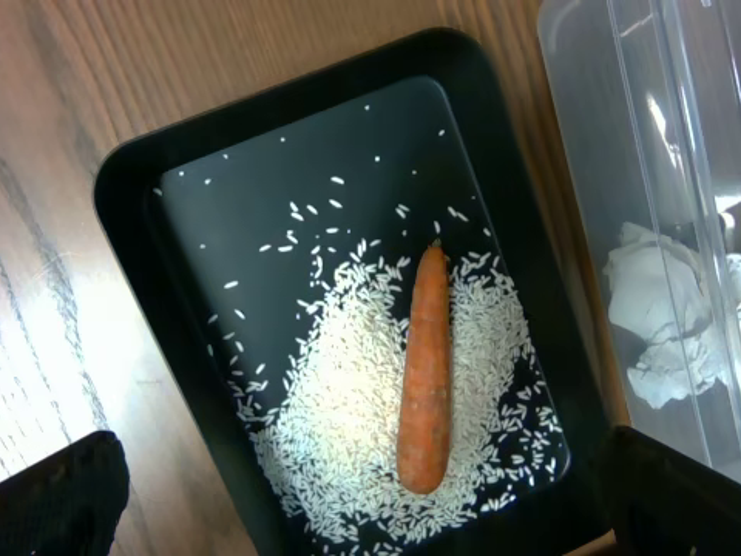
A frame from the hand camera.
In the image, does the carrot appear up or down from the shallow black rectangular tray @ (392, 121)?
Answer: Down
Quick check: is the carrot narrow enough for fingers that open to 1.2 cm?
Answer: No
